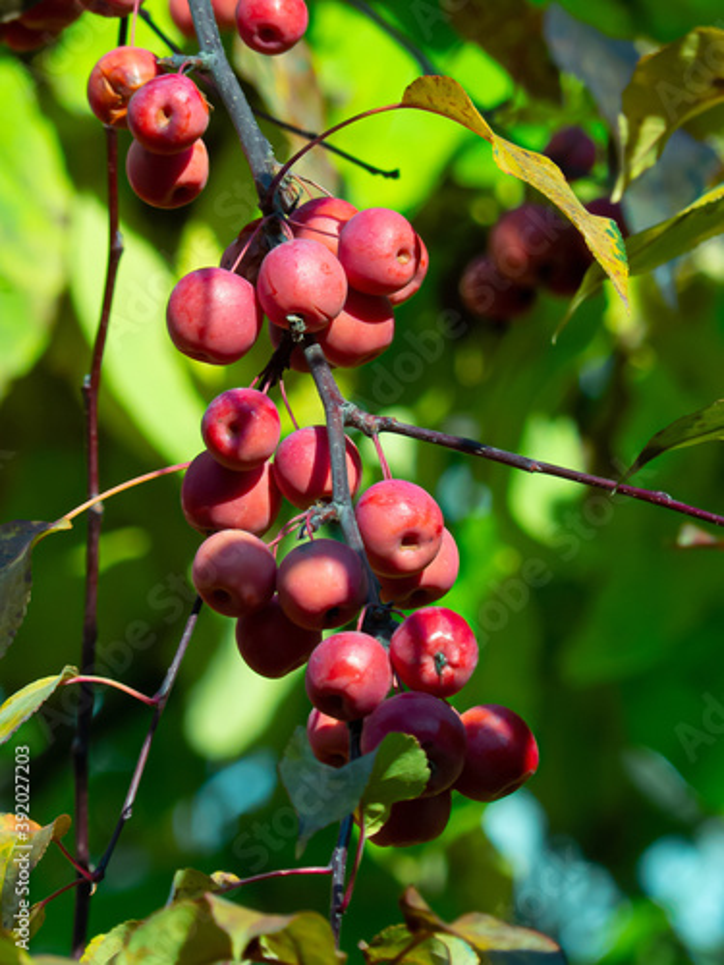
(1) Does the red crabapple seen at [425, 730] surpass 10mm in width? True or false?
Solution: true
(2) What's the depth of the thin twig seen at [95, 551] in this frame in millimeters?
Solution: 503mm
